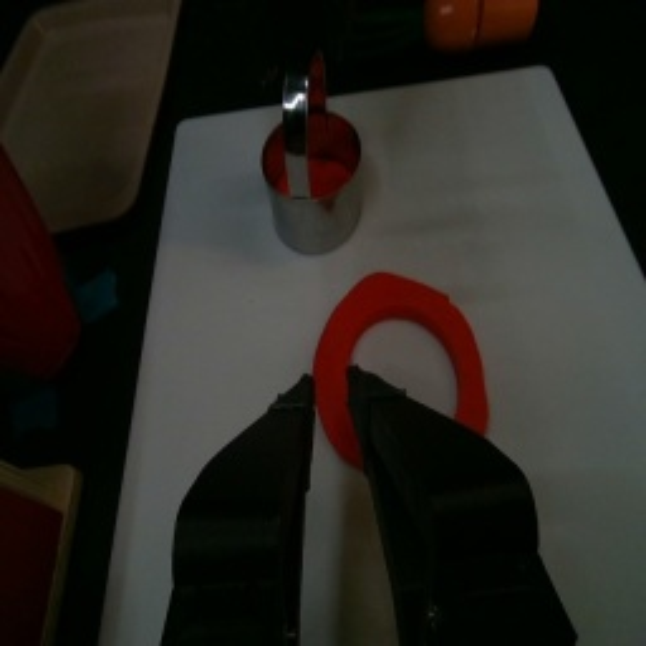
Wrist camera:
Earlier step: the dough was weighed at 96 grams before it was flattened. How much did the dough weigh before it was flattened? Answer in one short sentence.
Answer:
The dough weighed 96 grams.
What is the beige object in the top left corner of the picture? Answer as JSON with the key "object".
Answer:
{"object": "tray"}
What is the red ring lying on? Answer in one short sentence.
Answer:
The red ring is lying on a white board.
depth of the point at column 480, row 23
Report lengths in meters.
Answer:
0.266m
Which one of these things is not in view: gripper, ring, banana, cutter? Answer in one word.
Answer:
Banana
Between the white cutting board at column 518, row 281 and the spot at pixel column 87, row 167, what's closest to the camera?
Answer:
The white cutting board at column 518, row 281
